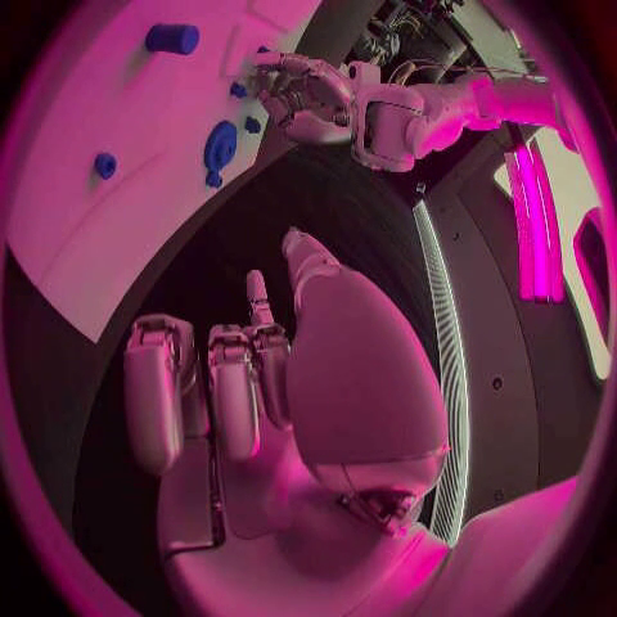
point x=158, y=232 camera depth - 0.17 m
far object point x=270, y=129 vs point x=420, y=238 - Point x=420, y=238
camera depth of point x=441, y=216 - 1.62 m
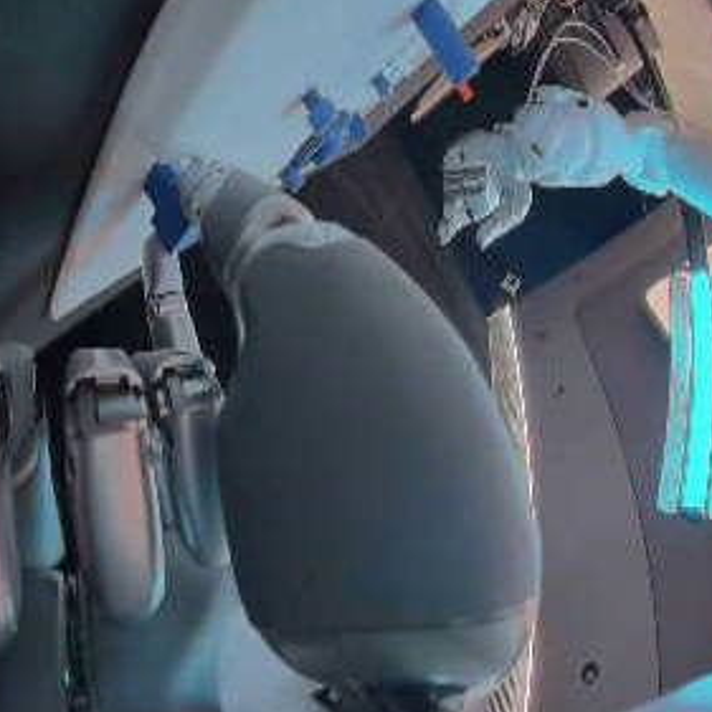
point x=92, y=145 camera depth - 0.07 m
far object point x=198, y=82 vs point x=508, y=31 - Point x=508, y=31
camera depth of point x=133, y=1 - 0.05 m
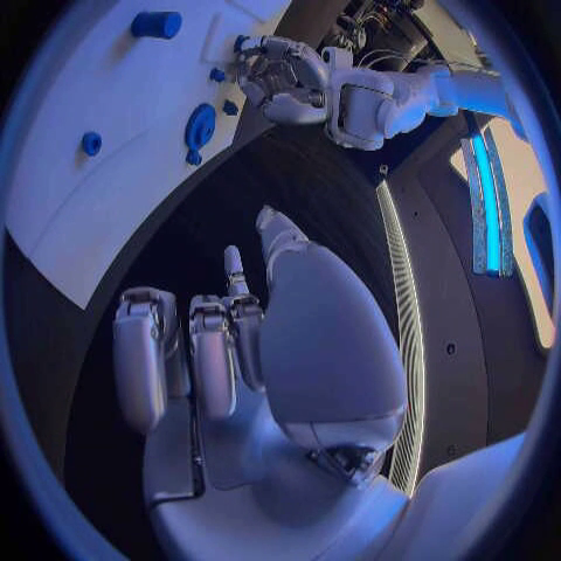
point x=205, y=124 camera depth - 0.17 m
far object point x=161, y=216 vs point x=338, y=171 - Point x=338, y=171
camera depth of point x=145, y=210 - 0.17 m
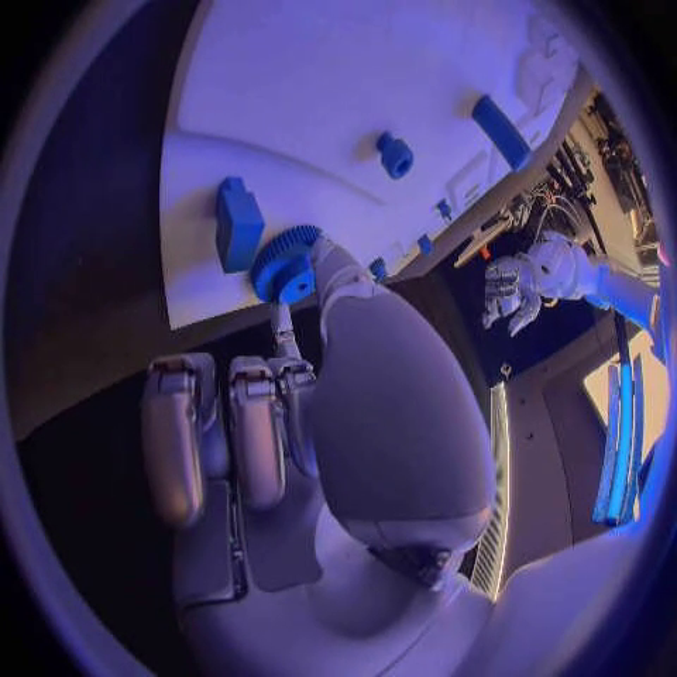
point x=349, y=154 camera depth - 0.07 m
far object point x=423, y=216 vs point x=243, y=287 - Point x=423, y=216
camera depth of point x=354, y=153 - 0.07 m
